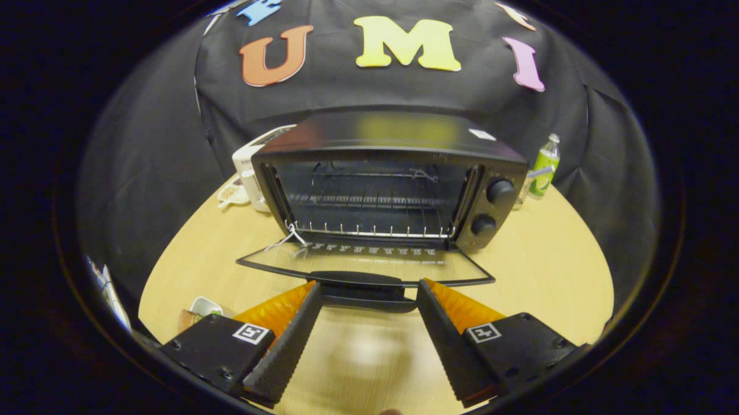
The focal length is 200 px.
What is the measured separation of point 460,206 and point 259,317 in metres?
0.251

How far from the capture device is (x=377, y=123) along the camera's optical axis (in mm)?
276

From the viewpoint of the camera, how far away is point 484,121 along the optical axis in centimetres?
55.2

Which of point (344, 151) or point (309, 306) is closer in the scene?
point (309, 306)

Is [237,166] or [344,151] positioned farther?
[237,166]

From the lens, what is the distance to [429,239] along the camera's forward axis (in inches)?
12.35

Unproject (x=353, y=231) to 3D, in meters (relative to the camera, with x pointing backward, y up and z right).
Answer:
(-0.333, -0.047, -0.028)

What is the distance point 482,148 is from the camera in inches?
7.62

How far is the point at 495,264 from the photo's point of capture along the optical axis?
0.910 feet

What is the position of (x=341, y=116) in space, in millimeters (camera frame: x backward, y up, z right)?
(-339, 205, -55)

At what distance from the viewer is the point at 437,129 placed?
249mm

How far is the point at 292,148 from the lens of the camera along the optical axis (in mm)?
211

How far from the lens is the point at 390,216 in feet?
1.161

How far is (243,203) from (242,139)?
0.389 m

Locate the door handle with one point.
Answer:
[359,285]

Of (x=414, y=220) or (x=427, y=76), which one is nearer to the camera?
(x=414, y=220)

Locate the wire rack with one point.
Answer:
(367, 215)

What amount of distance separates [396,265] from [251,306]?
9.81 inches

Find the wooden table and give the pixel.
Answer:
(553,272)

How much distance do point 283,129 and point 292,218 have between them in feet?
0.899
